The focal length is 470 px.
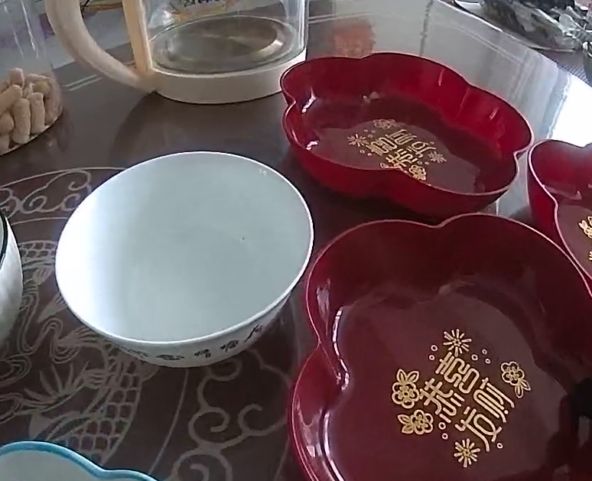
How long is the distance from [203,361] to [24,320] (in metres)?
0.121

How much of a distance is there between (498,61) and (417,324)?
1.317 ft

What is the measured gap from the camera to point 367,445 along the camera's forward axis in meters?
0.182

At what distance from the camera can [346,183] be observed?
0.887 ft

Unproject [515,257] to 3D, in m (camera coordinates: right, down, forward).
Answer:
(0.115, 0.004, 0.229)

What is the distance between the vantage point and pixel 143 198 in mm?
226

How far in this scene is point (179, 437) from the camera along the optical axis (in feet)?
0.622

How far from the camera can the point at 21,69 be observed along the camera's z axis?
1.035 feet

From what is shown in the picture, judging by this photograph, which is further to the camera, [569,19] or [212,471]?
[569,19]

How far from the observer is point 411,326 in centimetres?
22.3

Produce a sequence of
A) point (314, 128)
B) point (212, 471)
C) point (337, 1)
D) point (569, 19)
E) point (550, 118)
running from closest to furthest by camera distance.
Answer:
point (212, 471) < point (314, 128) < point (550, 118) < point (337, 1) < point (569, 19)

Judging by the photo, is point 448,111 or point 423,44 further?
point 423,44

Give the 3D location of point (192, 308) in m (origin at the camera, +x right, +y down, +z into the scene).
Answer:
(-0.049, 0.031, 0.216)

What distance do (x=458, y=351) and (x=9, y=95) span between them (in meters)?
0.362

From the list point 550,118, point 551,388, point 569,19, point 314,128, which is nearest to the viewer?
point 551,388

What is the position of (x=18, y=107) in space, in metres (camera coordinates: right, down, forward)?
(-0.214, -0.120, 0.323)

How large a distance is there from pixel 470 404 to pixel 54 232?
0.261m

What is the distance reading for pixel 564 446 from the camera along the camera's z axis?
182mm

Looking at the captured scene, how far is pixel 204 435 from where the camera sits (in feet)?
0.626

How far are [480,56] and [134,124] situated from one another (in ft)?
1.235

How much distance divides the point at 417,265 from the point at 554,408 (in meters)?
0.099

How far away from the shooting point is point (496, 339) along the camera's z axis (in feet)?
0.724
